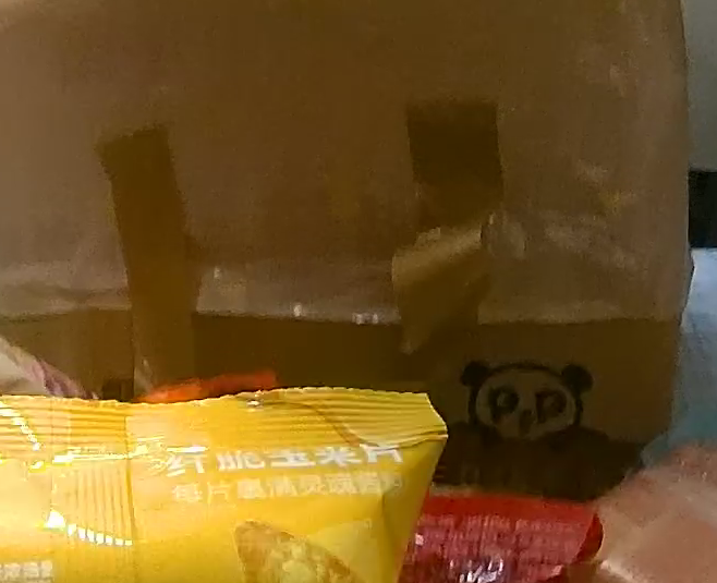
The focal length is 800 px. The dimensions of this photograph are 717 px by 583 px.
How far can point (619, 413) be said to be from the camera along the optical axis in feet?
0.86

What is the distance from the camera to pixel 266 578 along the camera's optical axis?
3.90 inches

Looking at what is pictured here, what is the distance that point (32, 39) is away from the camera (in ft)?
0.83

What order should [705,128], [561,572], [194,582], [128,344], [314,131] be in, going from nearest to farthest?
[194,582]
[561,572]
[314,131]
[128,344]
[705,128]

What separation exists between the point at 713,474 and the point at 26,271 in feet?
0.83

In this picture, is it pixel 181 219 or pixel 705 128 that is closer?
pixel 181 219

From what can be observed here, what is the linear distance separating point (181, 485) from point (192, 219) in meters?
0.18

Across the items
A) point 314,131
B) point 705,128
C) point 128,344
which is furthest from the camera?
point 705,128

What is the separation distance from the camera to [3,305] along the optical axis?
0.31m

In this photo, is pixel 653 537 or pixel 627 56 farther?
pixel 627 56

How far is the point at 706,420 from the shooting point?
1.093ft

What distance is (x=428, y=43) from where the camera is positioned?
0.23 metres

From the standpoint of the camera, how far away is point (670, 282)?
0.801 ft

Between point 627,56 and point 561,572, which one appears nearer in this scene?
point 561,572

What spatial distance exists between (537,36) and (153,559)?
181 mm

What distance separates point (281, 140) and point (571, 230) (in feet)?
0.30

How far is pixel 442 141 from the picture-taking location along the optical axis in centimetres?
24.0

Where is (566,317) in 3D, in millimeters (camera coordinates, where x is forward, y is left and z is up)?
(251, -66, -6)

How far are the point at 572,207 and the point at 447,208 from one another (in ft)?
0.13

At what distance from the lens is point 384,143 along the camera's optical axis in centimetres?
24.4

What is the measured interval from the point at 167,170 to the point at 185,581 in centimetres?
19.0

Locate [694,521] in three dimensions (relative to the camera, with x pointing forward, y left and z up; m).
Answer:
(0.200, -0.093, -0.056)

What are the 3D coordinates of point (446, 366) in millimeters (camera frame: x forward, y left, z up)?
(268, -29, -24)
